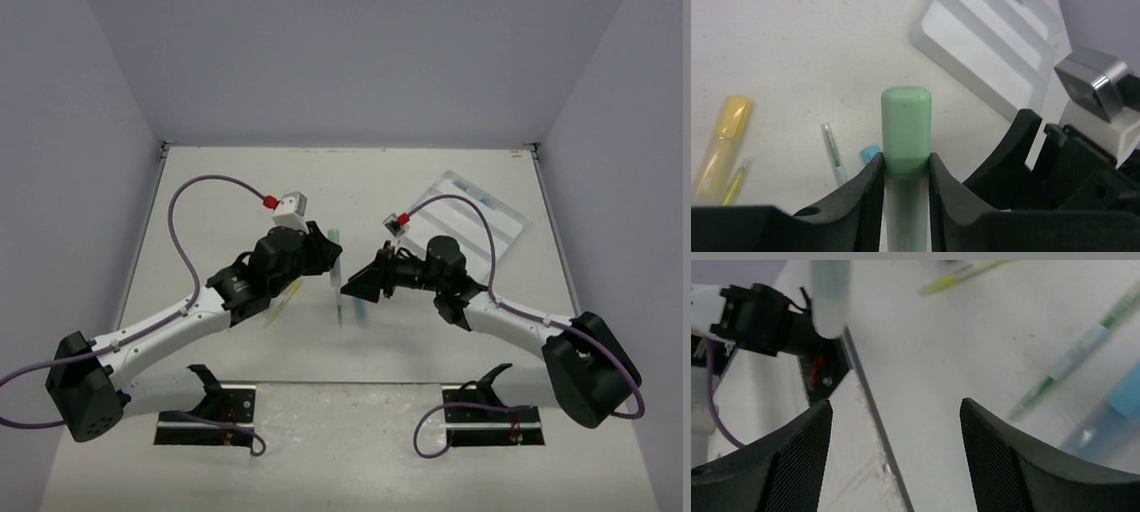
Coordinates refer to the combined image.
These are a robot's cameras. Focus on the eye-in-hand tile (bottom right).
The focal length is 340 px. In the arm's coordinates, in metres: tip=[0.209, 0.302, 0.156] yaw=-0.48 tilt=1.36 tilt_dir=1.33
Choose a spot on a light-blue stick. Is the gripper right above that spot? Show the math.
Light-blue stick: at (1123, 400)
Spot straight below the gripper: (1049, 432)
Gap right in the picture ≈ 0.054 m
Gap up in the picture ≈ 0.010 m
Picture right, in the arm's axes = (cos(yaw), sin(yaw)) = (cos(-0.48), sin(-0.48)) = (0.887, -0.462)
Picture up, in the arm's axes = (-sin(yaw), cos(yaw)) = (0.462, 0.887)
Move = gap right * picture right + gap up * picture up = 0.054 * (0.887, -0.462) + 0.010 * (0.462, 0.887) = (0.053, -0.016) m
Goal = tip + move = (0.209, 0.302) + (0.053, -0.016) = (0.262, 0.286) m
Length of the move = sqrt(0.053^2 + (-0.016)^2) = 0.055 m
Lined up (within 0.02 m)? 0.055 >= 0.02, so no
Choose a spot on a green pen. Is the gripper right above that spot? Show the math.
Green pen: at (1084, 343)
Spot straight below the gripper: (1049, 432)
Gap right in the picture ≈ 0.037 m
Gap up in the picture ≈ 0.057 m
Picture right, in the arm's axes = (cos(yaw), sin(yaw)) = (cos(-0.48), sin(-0.48)) = (0.887, -0.462)
Picture up, in the arm's axes = (-sin(yaw), cos(yaw)) = (0.462, 0.887)
Move = gap right * picture right + gap up * picture up = 0.037 * (0.887, -0.462) + 0.057 * (0.462, 0.887) = (0.059, 0.033) m
Goal = tip + move = (0.209, 0.302) + (0.059, 0.033) = (0.268, 0.335) m
Length of the move = sqrt(0.059^2 + 0.033^2) = 0.068 m
Lined up (within 0.02 m)? 0.068 >= 0.02, so no
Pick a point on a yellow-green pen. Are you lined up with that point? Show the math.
Yellow-green pen: at (982, 263)
Spot straight below the gripper: (1049, 432)
Gap right in the picture ≈ -0.032 m
Gap up in the picture ≈ 0.159 m
Picture right, in the arm's axes = (cos(yaw), sin(yaw)) = (cos(-0.48), sin(-0.48)) = (0.887, -0.462)
Picture up, in the arm's axes = (-sin(yaw), cos(yaw)) = (0.462, 0.887)
Move = gap right * picture right + gap up * picture up = -0.032 * (0.887, -0.462) + 0.159 * (0.462, 0.887) = (0.045, 0.156) m
Goal = tip + move = (0.209, 0.302) + (0.045, 0.156) = (0.254, 0.458) m
Length of the move = sqrt(0.045^2 + 0.156^2) = 0.162 m
Lined up (within 0.02 m)? 0.162 >= 0.02, so no
